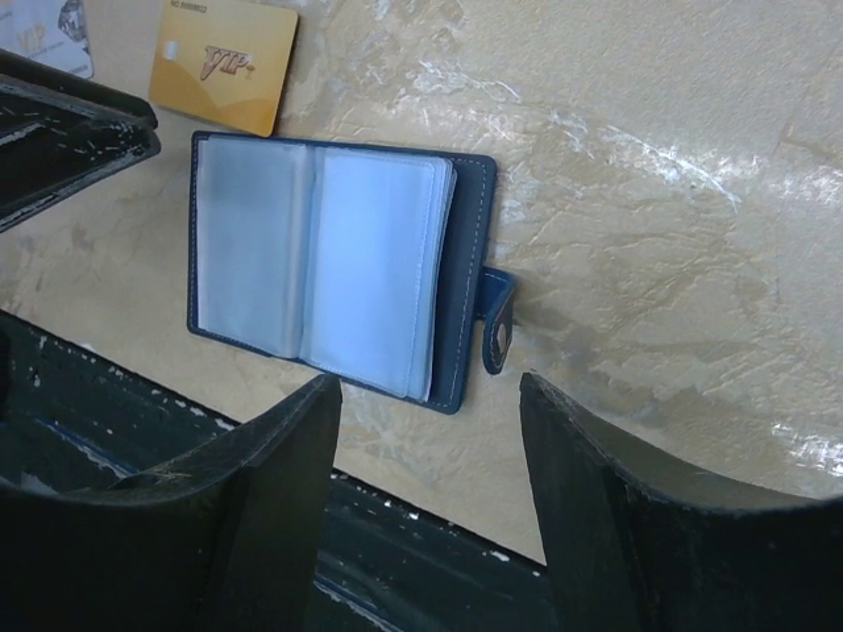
Operator: Is the yellow-gold VIP card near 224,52 situated to the left of the gripper? Return JSON.
Robot: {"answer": true}
Operator: Horizontally speaking, would a leftward step take the gripper toward the navy bifold card holder near 337,253? Return JSON.
Robot: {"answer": true}
Operator: In this photo, which way must the navy bifold card holder near 337,253 travel vertically to reach the yellow-gold VIP card: up or down? Return JSON.
Robot: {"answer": "up"}
